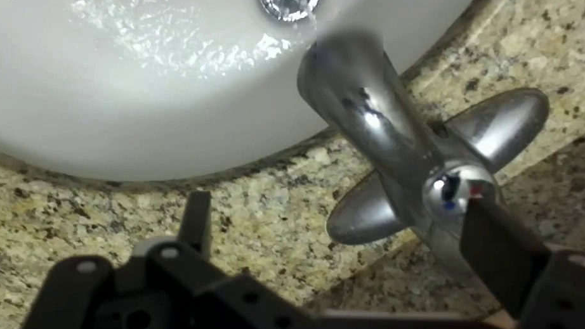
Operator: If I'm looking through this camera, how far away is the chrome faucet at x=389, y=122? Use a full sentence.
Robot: Looking through the camera, the chrome faucet at x=389, y=122 is about 0.210 metres away.
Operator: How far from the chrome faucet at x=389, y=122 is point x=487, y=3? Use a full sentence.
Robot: The Euclidean distance from point x=487, y=3 to the chrome faucet at x=389, y=122 measures 0.118 metres.
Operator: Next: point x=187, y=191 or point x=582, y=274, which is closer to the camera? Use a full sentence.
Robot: Between point x=187, y=191 and point x=582, y=274, the one that comes first in depth is point x=582, y=274.
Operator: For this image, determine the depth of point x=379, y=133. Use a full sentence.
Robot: The estimated depth of point x=379, y=133 from the camera is 0.212 metres.
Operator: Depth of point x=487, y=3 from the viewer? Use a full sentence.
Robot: Point x=487, y=3 sits 0.273 metres from the camera.
